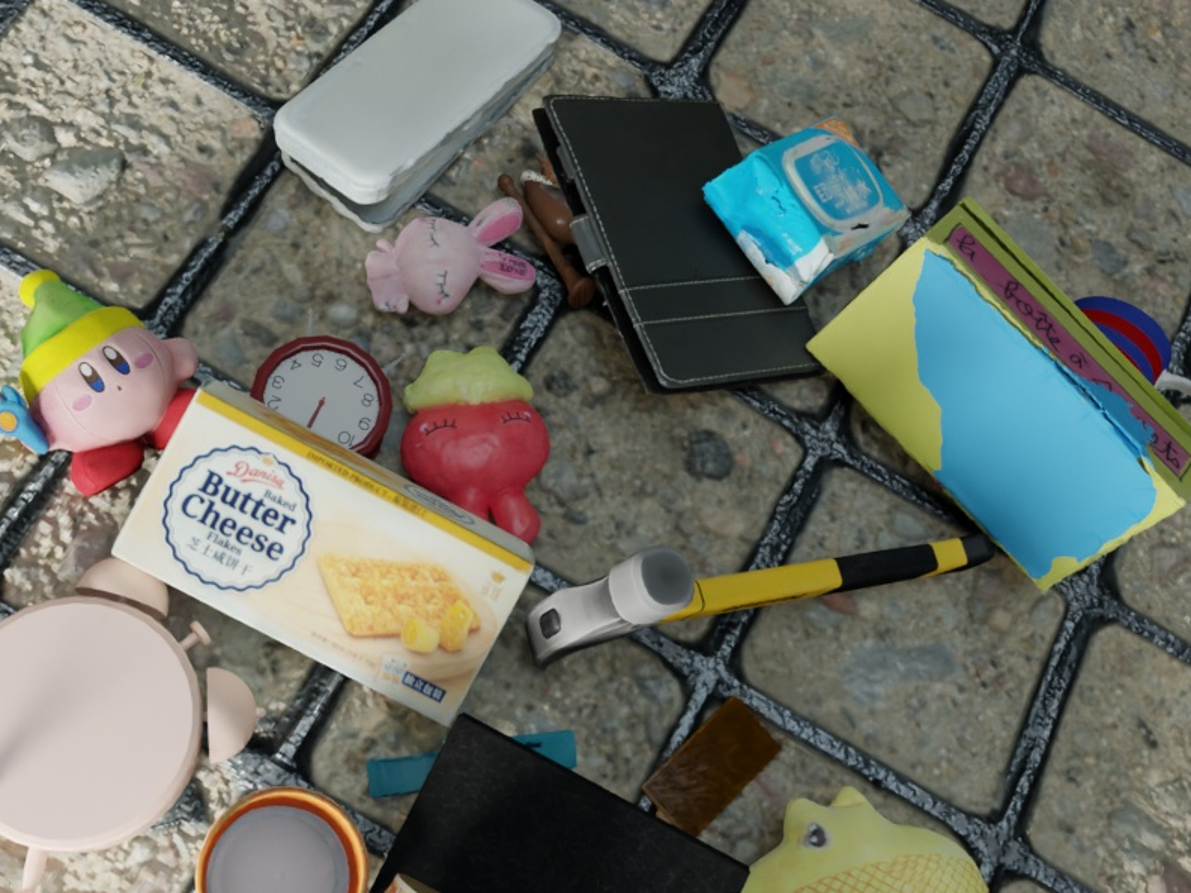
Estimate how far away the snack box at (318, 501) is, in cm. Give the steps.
Opposite edges: (158, 463), (496, 641)
Physical size ≈ 21.0 cm
Size in pixels = √((496 − 158)² + (641 − 463)²) = 382 px
Focal length ≈ 1380 px
Depth = focal length × physical size ÷ size in pixels = 1380 × 21.0 ÷ 382 = 75.9 cm
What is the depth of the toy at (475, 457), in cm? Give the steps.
Opposite edges: (479, 346), (480, 517)
Physical size ≈ 10.3 cm
Size in pixels = √((480 − 479)² + (517 − 346)²) = 171 px
Depth = focal length × physical size ÷ size in pixels = 1380 × 10.3 ÷ 171 = 83.1 cm
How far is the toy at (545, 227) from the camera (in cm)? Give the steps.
Opposite edges: (523, 171), (589, 305)
Physical size ≈ 9.6 cm
Size in pixels = √((589 − 523)² + (305 − 171)²) = 149 px
Depth = focal length × physical size ÷ size in pixels = 1380 × 9.6 ÷ 149 = 88.9 cm
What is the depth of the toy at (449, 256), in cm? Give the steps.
Opposite edges: (373, 303), (532, 265)
Physical size ≈ 10.3 cm
Size in pixels = √((532 − 373)² + (303 − 265)²) = 163 px
Depth = focal length × physical size ÷ size in pixels = 1380 × 10.3 ÷ 163 = 87.2 cm
